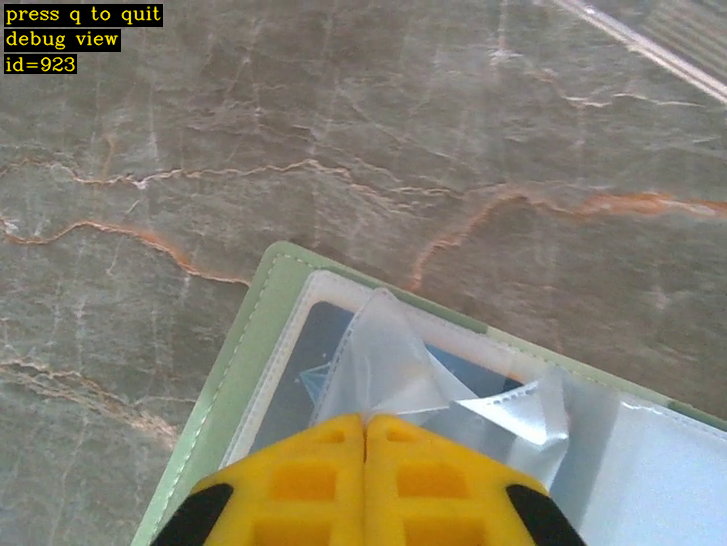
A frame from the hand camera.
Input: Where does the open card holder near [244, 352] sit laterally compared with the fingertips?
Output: left by 32 millimetres
